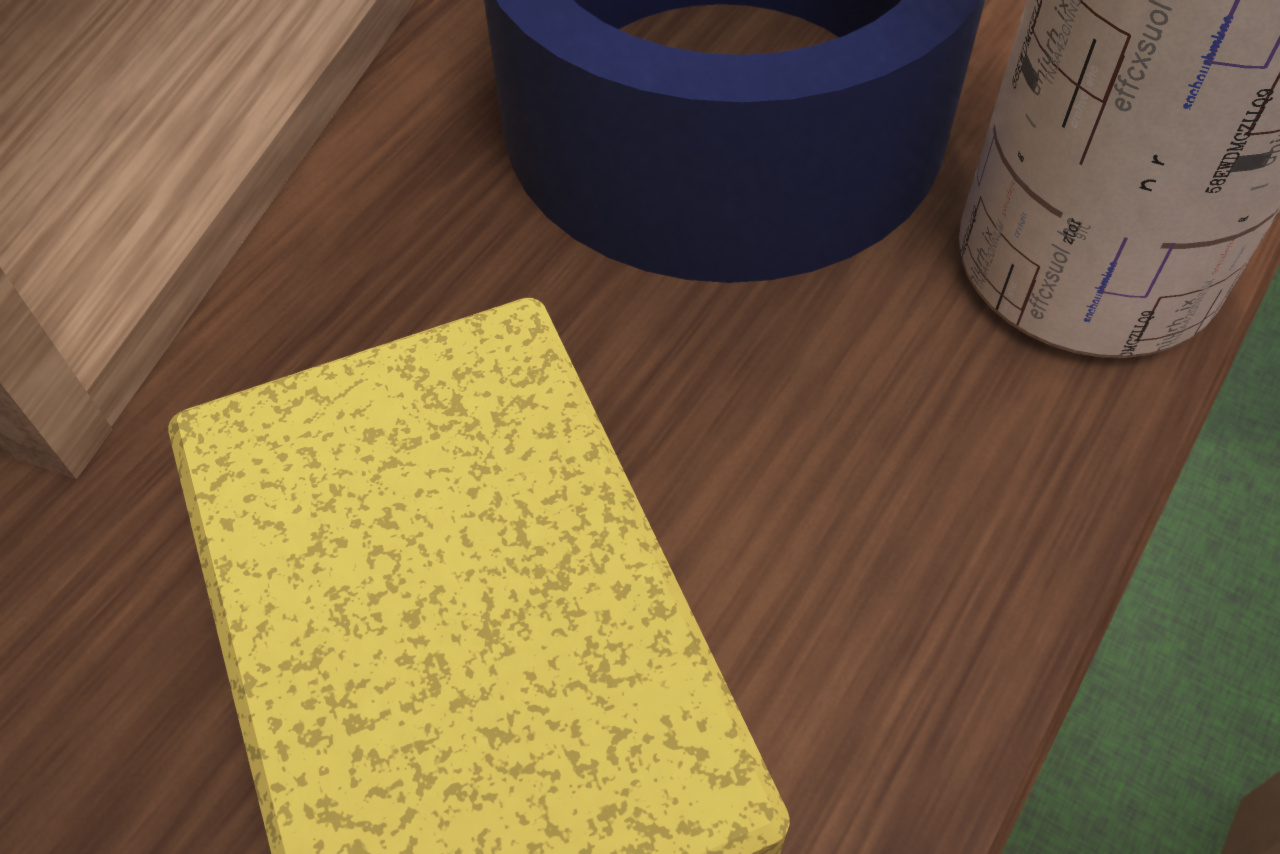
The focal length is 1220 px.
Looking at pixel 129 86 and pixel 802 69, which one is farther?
pixel 129 86

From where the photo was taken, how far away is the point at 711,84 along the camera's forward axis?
0.212 meters

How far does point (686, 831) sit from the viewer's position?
15.1 cm

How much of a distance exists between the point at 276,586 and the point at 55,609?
0.066 metres

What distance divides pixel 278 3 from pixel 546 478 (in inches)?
6.38

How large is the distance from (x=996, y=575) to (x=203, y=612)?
138 millimetres

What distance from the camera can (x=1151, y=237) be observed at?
0.205 m

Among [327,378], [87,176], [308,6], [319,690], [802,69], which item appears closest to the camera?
[319,690]

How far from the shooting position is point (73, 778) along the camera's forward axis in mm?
195

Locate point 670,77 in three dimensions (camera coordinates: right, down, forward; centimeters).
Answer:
(0.5, -6.1, 21.3)

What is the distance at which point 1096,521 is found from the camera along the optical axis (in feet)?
0.714

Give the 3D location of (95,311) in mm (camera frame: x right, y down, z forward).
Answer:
(-104, -22, 231)

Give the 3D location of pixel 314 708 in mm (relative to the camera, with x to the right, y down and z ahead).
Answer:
(-43, 37, 160)

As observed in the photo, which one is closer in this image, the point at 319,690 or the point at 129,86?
the point at 319,690

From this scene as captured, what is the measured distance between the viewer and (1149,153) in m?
0.191

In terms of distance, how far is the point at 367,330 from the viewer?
0.244 metres

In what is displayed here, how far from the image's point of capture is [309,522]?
6.90 inches

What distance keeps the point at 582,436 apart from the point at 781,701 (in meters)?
0.057

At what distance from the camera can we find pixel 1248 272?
0.815 feet

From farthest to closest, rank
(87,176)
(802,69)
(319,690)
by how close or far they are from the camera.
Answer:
(87,176), (802,69), (319,690)

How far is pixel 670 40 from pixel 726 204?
0.259 feet
